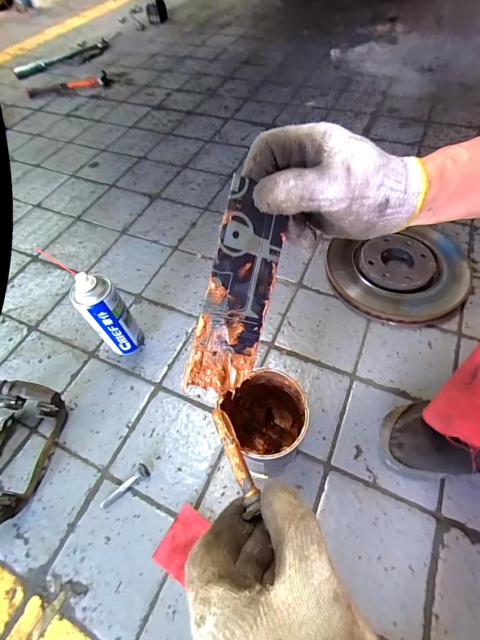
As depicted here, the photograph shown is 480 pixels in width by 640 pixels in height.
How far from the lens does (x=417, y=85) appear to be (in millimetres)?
1124

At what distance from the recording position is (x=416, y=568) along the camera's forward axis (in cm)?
39.6

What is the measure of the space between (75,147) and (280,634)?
50.22 inches

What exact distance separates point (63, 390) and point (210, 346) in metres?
0.450

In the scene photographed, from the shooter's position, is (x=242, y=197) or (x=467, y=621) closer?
(x=242, y=197)

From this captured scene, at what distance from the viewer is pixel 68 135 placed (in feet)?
3.611

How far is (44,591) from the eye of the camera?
41.2 centimetres

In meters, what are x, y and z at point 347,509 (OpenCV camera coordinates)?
(0.150, 0.265, 0.435)

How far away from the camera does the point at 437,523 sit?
0.422 m

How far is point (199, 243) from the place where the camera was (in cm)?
75.4

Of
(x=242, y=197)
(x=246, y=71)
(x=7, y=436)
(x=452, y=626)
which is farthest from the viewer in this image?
(x=246, y=71)

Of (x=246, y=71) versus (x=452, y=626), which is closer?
(x=452, y=626)

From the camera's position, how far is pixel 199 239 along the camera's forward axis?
764 mm

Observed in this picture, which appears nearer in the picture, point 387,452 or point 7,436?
point 387,452

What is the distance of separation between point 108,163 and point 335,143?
0.957 meters

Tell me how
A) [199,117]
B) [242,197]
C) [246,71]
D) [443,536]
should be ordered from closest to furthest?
[242,197] < [443,536] < [199,117] < [246,71]

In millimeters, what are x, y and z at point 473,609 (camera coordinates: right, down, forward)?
(278, 344, 371)

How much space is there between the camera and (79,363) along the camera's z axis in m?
0.592

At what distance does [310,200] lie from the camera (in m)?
0.226

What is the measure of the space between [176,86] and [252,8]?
41.65 inches

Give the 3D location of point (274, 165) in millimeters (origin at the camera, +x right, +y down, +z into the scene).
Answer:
(27, -120, 241)

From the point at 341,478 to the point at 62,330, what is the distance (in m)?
0.582

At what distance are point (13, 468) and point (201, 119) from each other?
1137 millimetres
